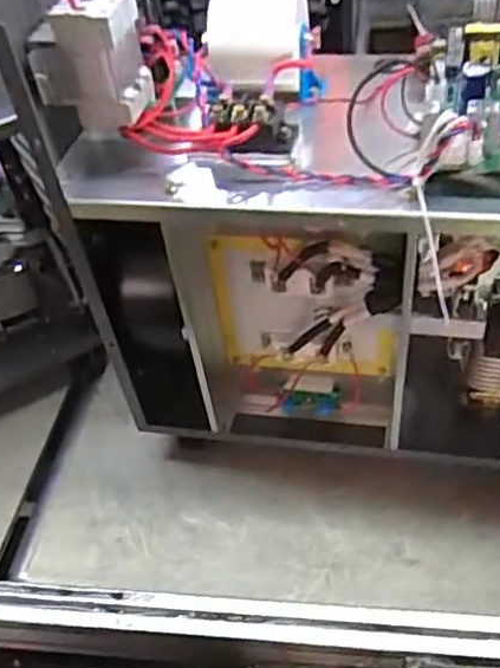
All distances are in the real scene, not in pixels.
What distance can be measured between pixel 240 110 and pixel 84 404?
0.43 metres

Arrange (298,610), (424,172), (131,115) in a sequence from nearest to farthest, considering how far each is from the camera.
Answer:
(424,172)
(131,115)
(298,610)

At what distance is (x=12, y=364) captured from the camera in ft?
2.84

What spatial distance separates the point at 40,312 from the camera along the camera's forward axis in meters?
0.89

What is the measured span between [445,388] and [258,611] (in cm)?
31.1

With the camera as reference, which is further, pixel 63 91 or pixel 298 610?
pixel 298 610

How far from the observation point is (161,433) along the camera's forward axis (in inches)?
29.49

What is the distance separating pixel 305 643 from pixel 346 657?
0.05m

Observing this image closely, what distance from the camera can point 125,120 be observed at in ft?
1.76

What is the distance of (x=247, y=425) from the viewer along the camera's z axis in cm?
72.7

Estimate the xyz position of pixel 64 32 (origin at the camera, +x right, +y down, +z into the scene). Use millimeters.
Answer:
(-126, -201, 506)

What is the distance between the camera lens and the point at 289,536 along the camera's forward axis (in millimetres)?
651

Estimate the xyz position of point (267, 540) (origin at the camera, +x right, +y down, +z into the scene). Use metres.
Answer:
(0.018, 0.211, 0.651)

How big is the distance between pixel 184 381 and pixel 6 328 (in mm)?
298

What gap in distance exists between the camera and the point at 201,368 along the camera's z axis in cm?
71.3

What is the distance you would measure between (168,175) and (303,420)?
293 mm

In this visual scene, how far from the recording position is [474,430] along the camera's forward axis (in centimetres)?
71.9

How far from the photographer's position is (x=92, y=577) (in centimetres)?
65.2

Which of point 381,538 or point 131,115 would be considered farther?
point 381,538

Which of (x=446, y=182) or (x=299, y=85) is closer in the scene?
(x=446, y=182)

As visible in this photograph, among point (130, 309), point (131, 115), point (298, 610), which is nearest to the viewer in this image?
point (131, 115)

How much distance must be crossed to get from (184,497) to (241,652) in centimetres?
17.9

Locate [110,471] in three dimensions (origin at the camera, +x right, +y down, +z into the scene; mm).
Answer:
(-159, 160, 753)
